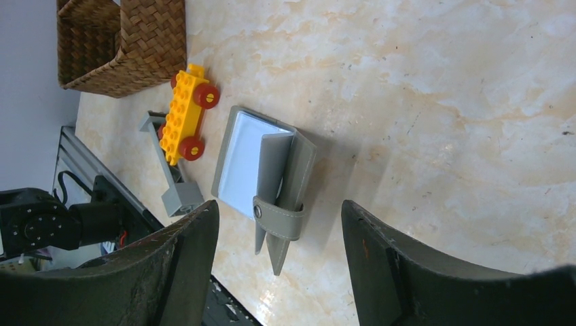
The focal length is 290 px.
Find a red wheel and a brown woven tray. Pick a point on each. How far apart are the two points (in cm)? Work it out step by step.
Red wheel: pixel (206, 94), depth ~ 32.0 cm
Brown woven tray: pixel (104, 34), depth ~ 46.7 cm
Offset in the image plane ~ 24.5 cm
Depth offset = 46.7 - 32.0 = 14.7 cm
Straight-line distance = sqrt(offset in the image plane**2 + depth offset**2) = sqrt(24.5**2 + 14.7**2) = 28.6 cm
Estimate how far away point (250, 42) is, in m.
0.305
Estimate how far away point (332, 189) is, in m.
0.252
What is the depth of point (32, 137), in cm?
59.4
